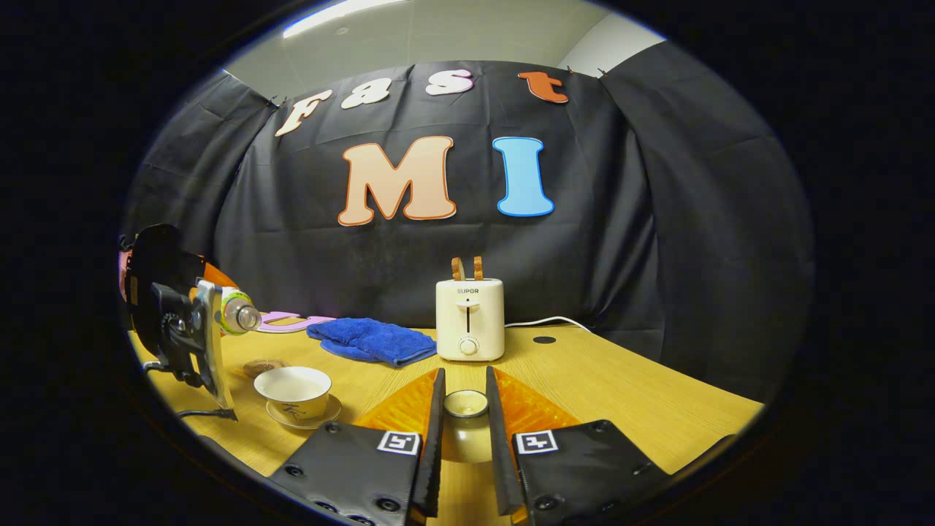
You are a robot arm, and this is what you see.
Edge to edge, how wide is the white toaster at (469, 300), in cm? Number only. 13.1
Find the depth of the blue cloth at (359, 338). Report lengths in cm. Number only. 48.3
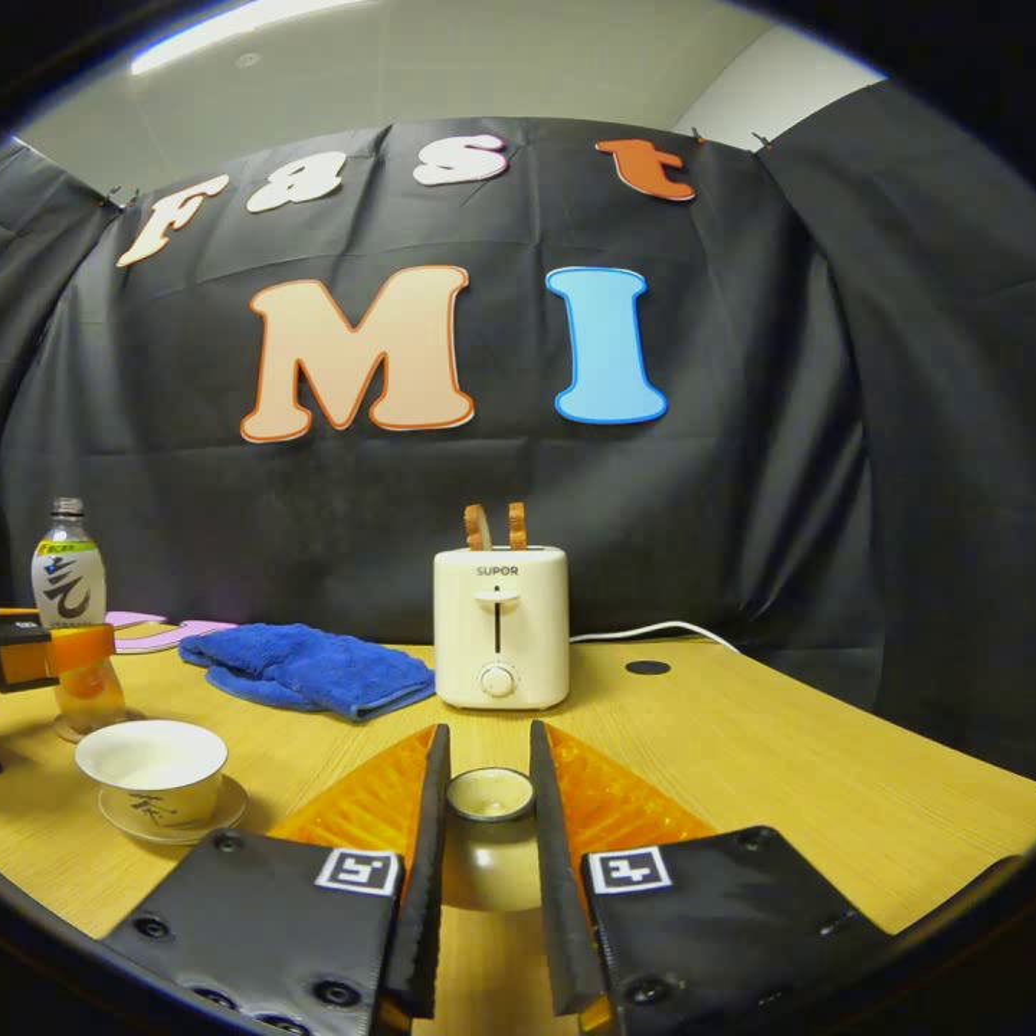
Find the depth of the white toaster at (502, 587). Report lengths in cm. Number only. 42.0
